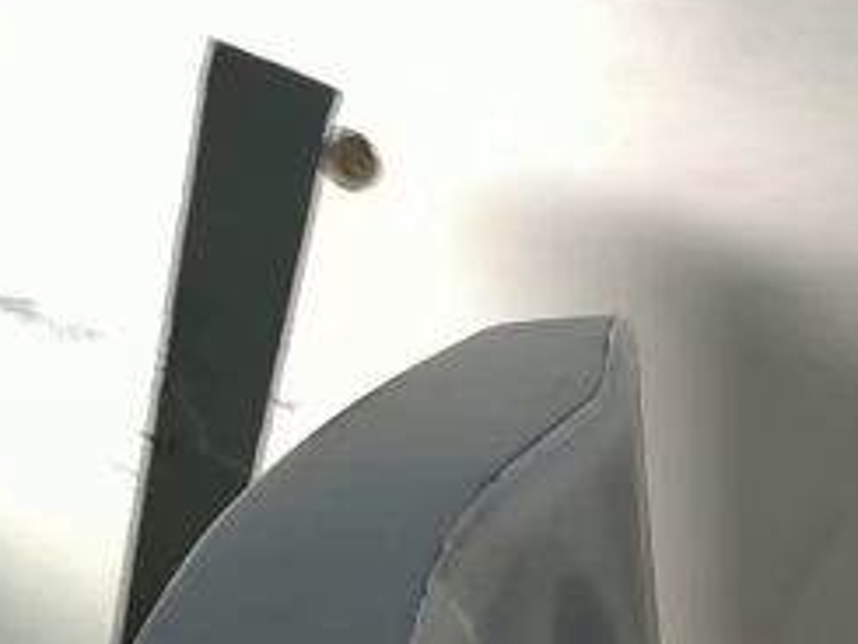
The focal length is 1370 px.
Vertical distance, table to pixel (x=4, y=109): 0.0 cm.
